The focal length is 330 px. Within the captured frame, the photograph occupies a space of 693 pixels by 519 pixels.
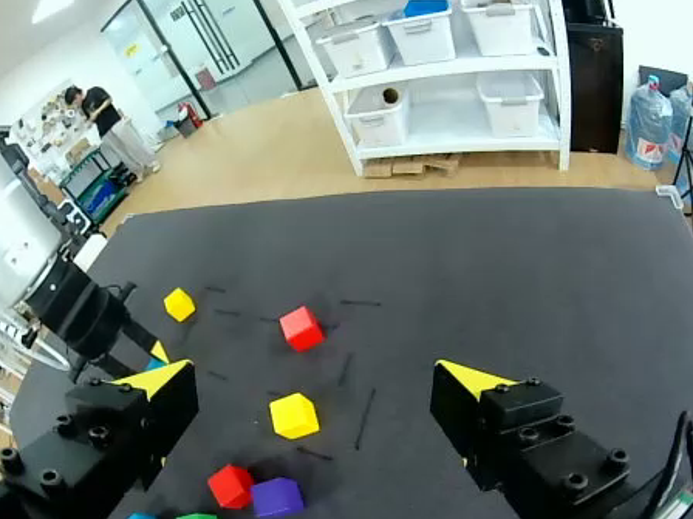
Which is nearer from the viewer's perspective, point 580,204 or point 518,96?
point 580,204

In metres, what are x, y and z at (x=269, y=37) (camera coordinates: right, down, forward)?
(-0.806, -2.446, 2.926)

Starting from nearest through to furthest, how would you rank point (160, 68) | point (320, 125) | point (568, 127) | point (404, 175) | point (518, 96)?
point (568, 127) → point (518, 96) → point (404, 175) → point (320, 125) → point (160, 68)

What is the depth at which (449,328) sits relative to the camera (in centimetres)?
29.1

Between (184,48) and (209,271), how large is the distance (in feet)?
14.07

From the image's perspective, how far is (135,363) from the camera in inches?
15.58

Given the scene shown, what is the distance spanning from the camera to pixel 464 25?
49.53 inches

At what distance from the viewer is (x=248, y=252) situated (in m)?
0.47

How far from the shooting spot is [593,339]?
0.23m

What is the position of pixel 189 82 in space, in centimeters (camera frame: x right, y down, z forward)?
(-209.9, -241.2, 359.5)

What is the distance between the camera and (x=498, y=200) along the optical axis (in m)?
0.37

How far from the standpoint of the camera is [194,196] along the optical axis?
2503 mm

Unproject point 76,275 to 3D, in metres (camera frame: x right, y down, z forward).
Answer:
(-0.245, 0.017, 0.223)

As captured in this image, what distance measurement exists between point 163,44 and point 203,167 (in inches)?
87.32

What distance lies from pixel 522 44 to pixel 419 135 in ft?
2.40

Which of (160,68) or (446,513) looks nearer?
(446,513)

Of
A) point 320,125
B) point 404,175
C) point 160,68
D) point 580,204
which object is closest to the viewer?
point 580,204

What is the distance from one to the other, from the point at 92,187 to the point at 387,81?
13.055ft

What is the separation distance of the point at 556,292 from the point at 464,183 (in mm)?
1320

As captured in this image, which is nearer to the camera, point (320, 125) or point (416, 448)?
point (416, 448)

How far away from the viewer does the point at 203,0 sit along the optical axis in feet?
8.54

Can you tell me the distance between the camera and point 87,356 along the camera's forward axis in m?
0.23

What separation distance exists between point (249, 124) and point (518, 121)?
2813 mm
